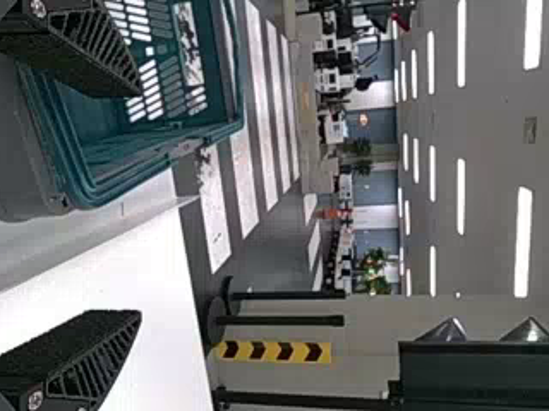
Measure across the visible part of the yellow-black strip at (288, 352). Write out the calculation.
True size ≈ 76.7 cm
Edges: (216, 350), (330, 354)
Size in pixels = √((330 - 216)² + (354 - 350)²) = 114 px
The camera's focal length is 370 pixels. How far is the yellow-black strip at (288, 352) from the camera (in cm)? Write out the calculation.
Depth = focal length · true size / size in pixels = 370 · 76.7 / 114 = 248.9 cm
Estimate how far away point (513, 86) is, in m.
3.908
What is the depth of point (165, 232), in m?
0.560
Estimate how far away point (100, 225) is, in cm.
41.7
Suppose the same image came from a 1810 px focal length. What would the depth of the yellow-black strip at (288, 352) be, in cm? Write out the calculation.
Depth = focal length · true size / size in pixels = 1810 · 76.7 / 114 = 1217.8 cm
